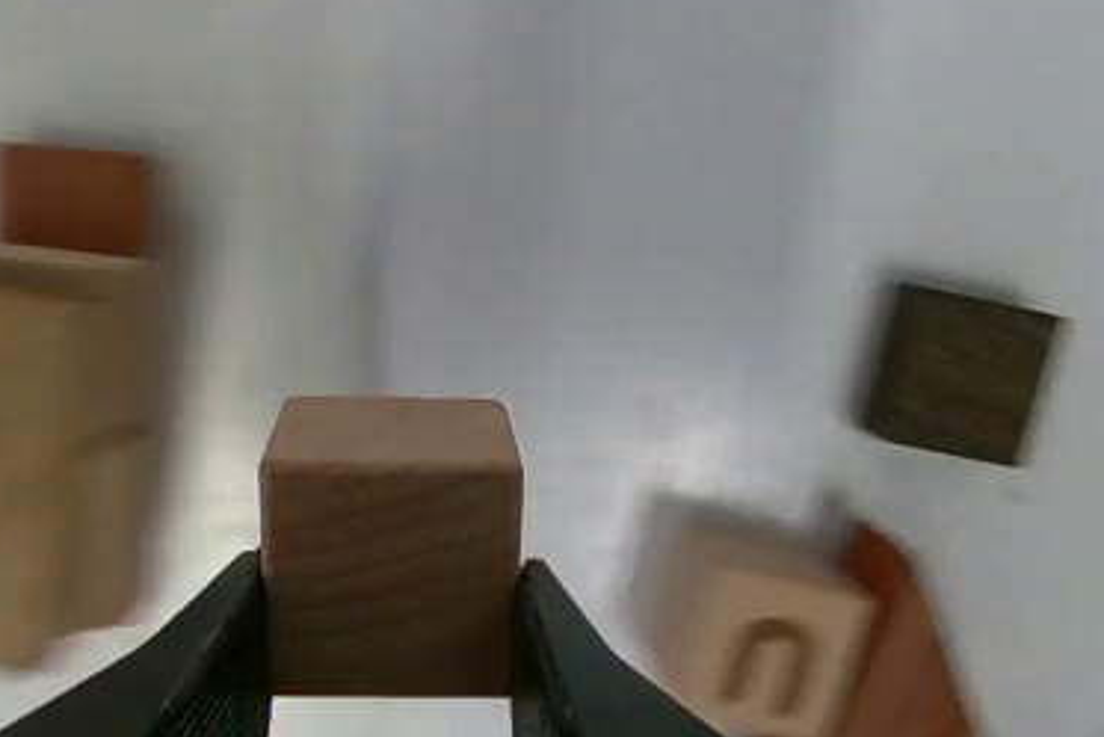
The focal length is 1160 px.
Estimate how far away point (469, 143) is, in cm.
22.0
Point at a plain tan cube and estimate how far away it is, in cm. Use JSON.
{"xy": [389, 492], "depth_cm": 13.3}
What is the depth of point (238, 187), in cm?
22.2
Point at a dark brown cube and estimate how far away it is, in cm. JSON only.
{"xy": [954, 389], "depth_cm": 21.6}
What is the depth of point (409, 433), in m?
0.142
